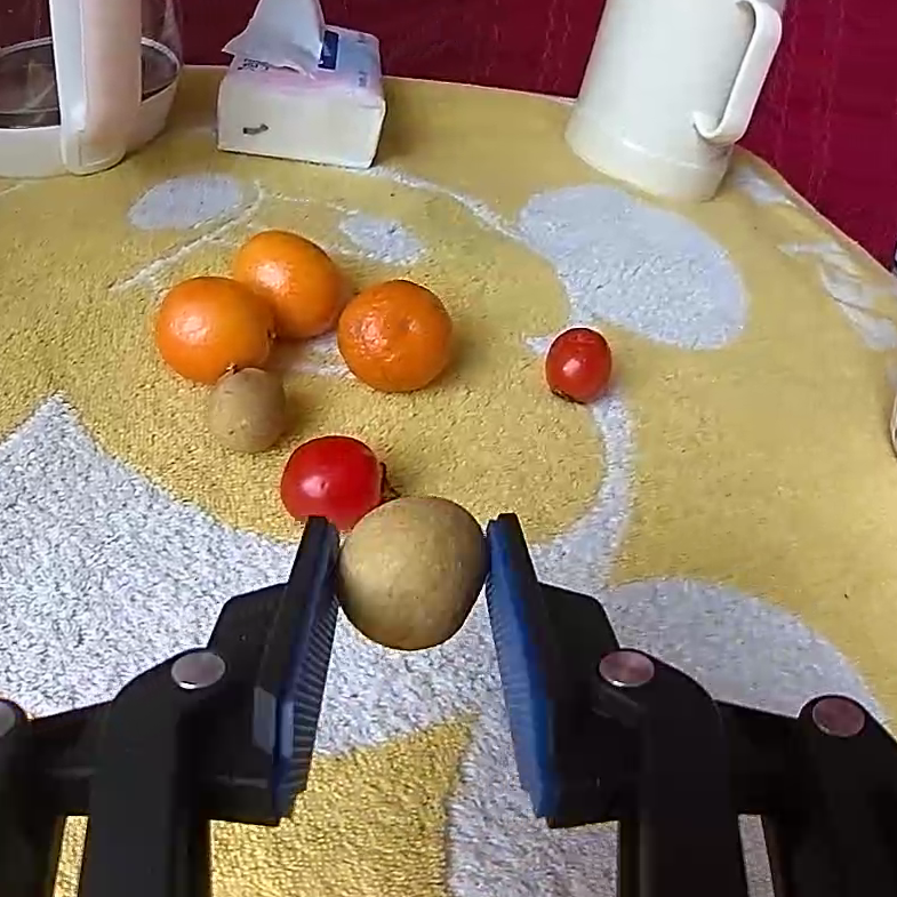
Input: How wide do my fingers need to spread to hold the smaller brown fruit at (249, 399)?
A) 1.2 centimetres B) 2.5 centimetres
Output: B
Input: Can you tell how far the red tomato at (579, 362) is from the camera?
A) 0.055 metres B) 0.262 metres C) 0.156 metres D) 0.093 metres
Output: B
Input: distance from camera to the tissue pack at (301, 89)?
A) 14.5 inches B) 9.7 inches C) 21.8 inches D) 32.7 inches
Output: A
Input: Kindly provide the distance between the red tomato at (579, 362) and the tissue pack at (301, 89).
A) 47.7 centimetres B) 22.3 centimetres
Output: B
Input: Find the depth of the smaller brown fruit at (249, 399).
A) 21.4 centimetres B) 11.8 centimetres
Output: A
